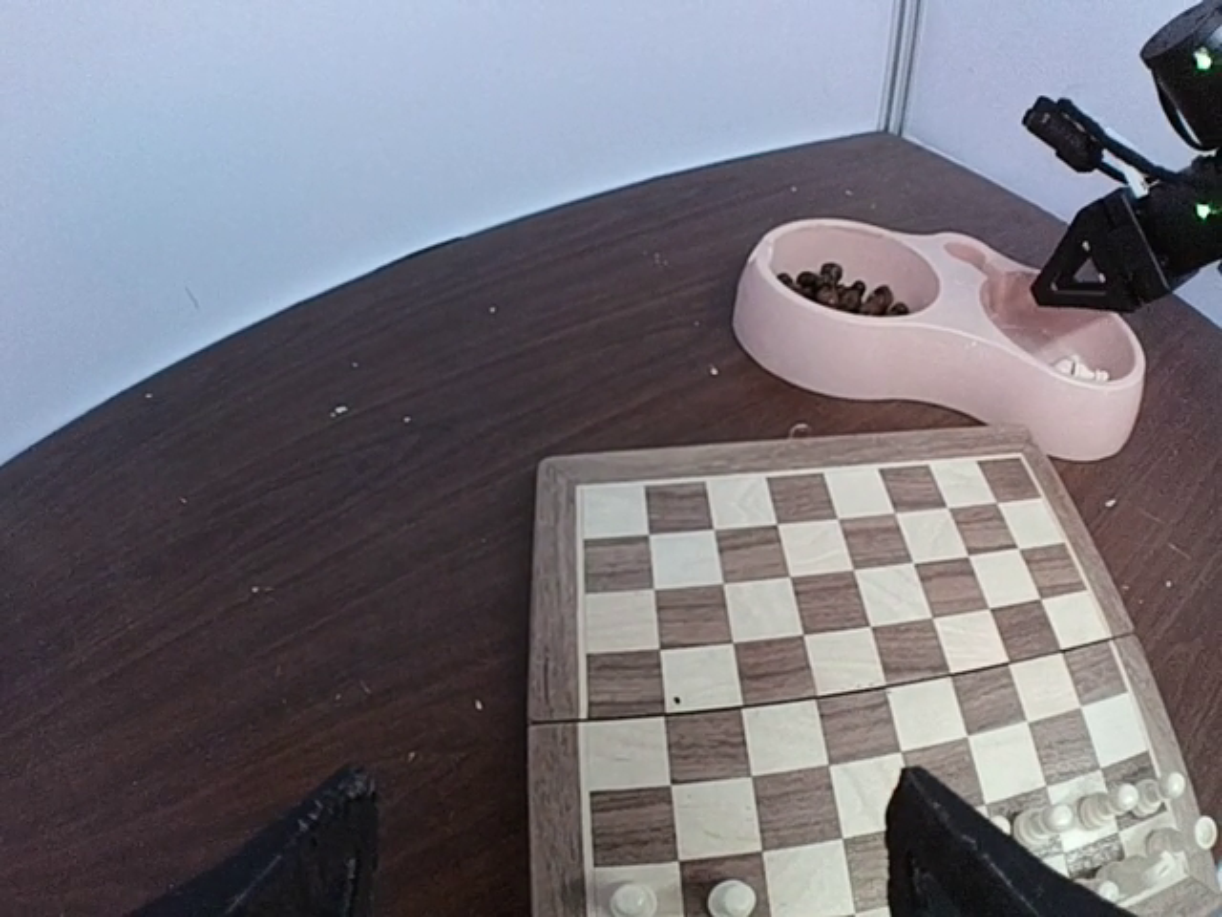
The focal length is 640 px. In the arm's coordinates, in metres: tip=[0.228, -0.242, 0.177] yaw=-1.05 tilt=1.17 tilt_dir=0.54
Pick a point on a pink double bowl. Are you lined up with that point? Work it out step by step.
Pink double bowl: at (978, 352)
Going straight down, the gripper lands at: (646, 894)
Error right in the image ≈ 0.207 m
Error up in the image ≈ 0.271 m
Image right, in the arm's axes = (cos(yaw), sin(yaw)) = (cos(-1.05), sin(-1.05)) = (0.498, -0.867)
Image up, in the arm's axes = (-sin(yaw), cos(yaw)) = (0.867, 0.498)
Move = error right × image right + error up × image up = 0.207 × (0.498, -0.867) + 0.271 × (0.867, 0.498) = (0.338, -0.045) m
Target = tip + move = (0.228, -0.242) + (0.338, -0.045) = (0.566, -0.287) m
Length of the move = √(0.338² + (-0.045)²) = 0.341 m
Lined up (within 0.02 m)? 0.341 ≥ 0.02, so no
